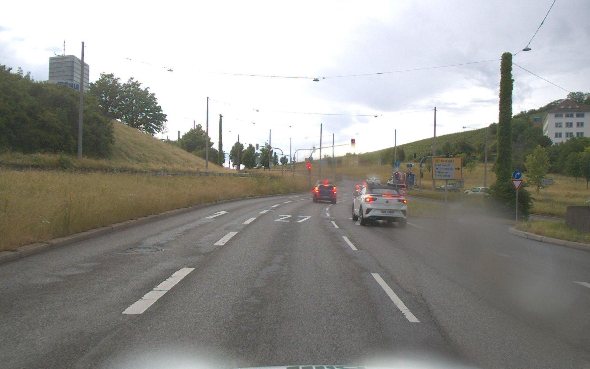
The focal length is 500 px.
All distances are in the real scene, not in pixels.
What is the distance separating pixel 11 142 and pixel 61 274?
119 ft

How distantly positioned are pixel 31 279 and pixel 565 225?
18.0m

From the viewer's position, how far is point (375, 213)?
18.3 meters

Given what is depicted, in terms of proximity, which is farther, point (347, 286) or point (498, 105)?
point (498, 105)

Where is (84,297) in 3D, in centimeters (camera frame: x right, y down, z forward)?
(-283, 145, 653)

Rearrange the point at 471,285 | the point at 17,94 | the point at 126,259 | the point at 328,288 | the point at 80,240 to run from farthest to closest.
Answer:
the point at 17,94, the point at 80,240, the point at 126,259, the point at 471,285, the point at 328,288

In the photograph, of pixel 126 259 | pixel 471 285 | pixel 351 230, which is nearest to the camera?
pixel 471 285

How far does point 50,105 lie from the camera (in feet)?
151

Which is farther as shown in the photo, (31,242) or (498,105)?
(498,105)

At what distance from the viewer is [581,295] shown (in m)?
7.42

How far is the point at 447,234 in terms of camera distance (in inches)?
657

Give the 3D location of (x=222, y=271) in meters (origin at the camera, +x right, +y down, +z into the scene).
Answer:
(-1.32, 1.47, 8.47)

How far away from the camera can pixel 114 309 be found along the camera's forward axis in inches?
232

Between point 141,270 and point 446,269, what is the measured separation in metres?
5.54

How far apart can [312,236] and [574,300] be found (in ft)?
27.2

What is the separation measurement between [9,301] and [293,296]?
359cm

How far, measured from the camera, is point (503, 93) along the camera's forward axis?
122 ft

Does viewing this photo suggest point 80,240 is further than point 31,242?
Yes

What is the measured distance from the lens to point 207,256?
33.5ft

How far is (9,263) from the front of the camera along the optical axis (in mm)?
8726

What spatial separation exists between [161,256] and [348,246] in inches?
184

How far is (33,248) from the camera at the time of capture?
382 inches

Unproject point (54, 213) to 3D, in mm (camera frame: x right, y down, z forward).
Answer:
(-5559, 686, 11260)
